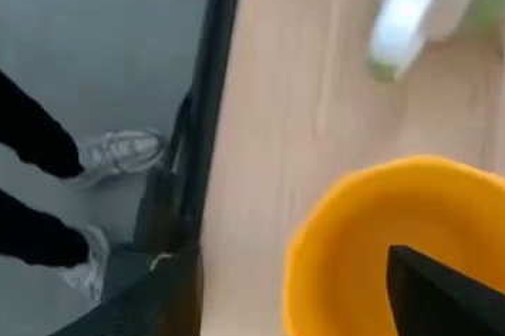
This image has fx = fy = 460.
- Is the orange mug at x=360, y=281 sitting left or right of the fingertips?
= right
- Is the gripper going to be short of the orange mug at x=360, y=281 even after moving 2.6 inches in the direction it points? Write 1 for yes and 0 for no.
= 1
